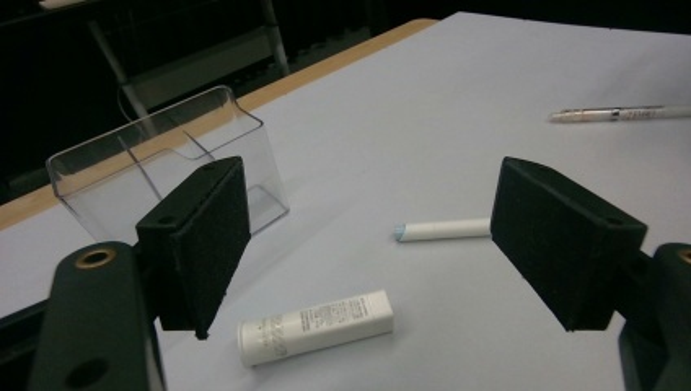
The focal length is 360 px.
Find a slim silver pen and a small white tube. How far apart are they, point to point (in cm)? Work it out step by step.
Slim silver pen: at (646, 111), depth ≈ 33.0 cm
Small white tube: at (277, 338), depth ≈ 19.6 cm
Difference across the image ≈ 35.7 cm
Depth difference = 33.0 − 19.6 = 13.4 cm
Total distance = √(difference across the image² + depth difference²) = √(35.7² + 13.4²) = 38.1 cm
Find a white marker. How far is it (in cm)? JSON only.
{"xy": [462, 228], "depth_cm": 25.3}
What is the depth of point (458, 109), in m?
0.40
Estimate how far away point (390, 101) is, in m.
0.43
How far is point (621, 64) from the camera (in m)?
0.42
